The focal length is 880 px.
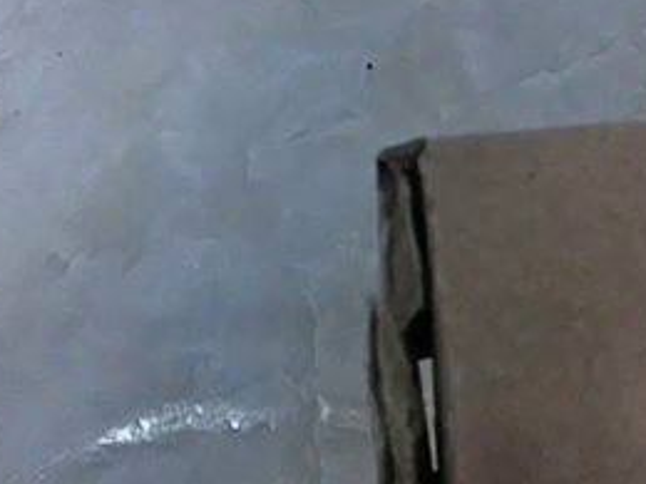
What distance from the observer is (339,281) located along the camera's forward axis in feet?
0.64

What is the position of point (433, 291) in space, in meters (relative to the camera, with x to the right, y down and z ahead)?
(0.007, 0.003, 0.059)

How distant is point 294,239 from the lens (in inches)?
7.98

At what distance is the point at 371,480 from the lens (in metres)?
0.17

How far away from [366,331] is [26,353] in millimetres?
77

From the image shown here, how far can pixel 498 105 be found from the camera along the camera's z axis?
22.1 centimetres

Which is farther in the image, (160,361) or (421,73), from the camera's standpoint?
(421,73)

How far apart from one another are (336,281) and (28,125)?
99 millimetres

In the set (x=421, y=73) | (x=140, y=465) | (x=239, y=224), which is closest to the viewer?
(x=140, y=465)

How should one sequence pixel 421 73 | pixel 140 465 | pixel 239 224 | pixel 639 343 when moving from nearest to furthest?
1. pixel 639 343
2. pixel 140 465
3. pixel 239 224
4. pixel 421 73

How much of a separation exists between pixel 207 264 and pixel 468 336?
150 millimetres

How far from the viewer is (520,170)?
6.5 cm

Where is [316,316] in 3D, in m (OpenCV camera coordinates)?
(-0.001, 0.016, 0.191)

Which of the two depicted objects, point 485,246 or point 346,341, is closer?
point 485,246

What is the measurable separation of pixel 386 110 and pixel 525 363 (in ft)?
0.57

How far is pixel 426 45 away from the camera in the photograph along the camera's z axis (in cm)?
23.4

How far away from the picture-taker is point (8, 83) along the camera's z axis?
0.787 feet

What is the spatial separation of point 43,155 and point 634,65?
0.526 feet

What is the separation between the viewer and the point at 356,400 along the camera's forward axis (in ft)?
0.59

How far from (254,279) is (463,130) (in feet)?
0.21

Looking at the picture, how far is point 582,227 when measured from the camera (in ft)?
0.20

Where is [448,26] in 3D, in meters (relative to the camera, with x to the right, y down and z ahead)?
(0.034, -0.060, 0.238)

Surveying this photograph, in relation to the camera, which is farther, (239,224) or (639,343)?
(239,224)
